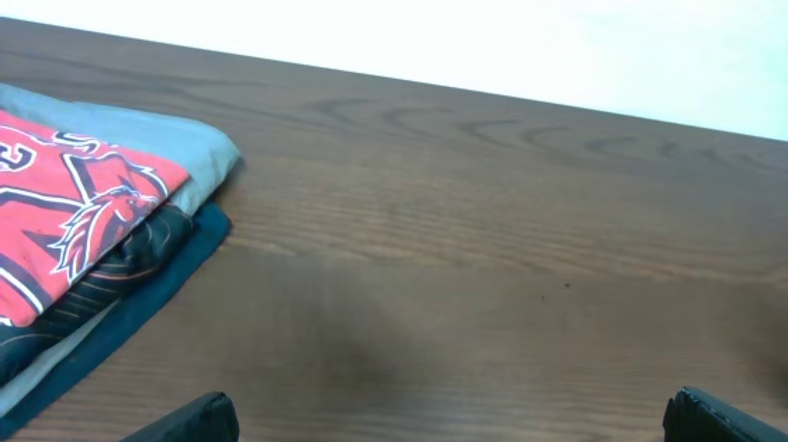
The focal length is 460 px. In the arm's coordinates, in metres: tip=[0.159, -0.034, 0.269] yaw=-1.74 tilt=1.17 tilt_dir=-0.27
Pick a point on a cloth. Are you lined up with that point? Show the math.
Cloth: at (142, 303)
Going straight down, the gripper lands: below the picture
Offset right in the picture ≈ -0.192 m
Offset up in the picture ≈ 0.167 m
Picture right, in the arm's axes = (cos(yaw), sin(yaw)) = (cos(-1.74), sin(-1.74)) = (-0.168, -0.986)
Picture up, in the arm's axes = (-sin(yaw), cos(yaw)) = (0.986, -0.168)
Move = offset right · picture right + offset up · picture up = -0.192 · (-0.168, -0.986) + 0.167 · (0.986, -0.168) = (0.197, 0.161) m
Target = tip + move = (0.159, -0.034) + (0.197, 0.161) = (0.356, 0.127) m
Length of the move = √(0.197² + 0.161²) = 0.254 m
Lined up (within 0.02 m)? 0.254 ≥ 0.02, so no
